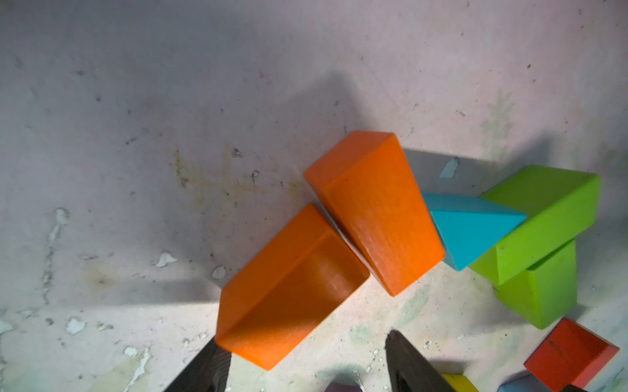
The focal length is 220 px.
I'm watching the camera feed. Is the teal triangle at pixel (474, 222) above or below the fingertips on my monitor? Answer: In the picture, the teal triangle at pixel (474, 222) is above the fingertips.
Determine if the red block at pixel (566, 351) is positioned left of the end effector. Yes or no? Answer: No.
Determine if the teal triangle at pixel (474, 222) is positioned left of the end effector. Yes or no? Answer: No.
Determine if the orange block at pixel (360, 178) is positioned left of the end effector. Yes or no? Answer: No.
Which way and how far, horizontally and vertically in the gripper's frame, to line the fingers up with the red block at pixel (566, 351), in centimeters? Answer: It's 23.2 centimeters right and 11.2 centimeters down in the gripper's frame.
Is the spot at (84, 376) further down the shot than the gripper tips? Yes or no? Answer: Yes.
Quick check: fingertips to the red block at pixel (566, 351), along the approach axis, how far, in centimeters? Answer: 5.7 centimeters more.
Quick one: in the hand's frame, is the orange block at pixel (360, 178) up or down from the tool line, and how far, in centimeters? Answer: You'd move 6.2 centimeters up.
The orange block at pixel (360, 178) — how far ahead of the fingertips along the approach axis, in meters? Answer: 0.006 meters ahead.
